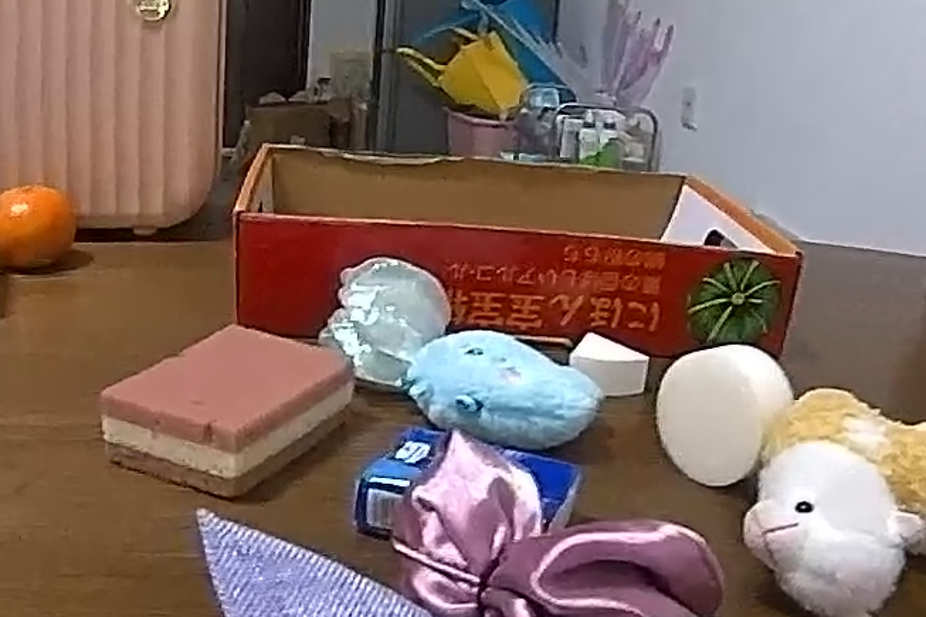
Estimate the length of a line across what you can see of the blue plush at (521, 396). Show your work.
Physical size ≈ 8.6 cm
Endpoints: (413, 362), (593, 419)
Apparent size = √((593 − 413)² + (419 − 362)²) = 189 px
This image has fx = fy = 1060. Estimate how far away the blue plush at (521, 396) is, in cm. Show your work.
Distance from the camera = focal length × physical size ÷ apparent size = 1060 × 8.6 ÷ 189 = 48.2 cm
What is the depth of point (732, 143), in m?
1.899
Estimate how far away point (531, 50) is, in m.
2.679
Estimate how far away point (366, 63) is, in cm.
464.8
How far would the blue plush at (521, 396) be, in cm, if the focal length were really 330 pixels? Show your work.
Distance from the camera = focal length × physical size ÷ apparent size = 330 × 8.6 ÷ 189 = 15.0 cm
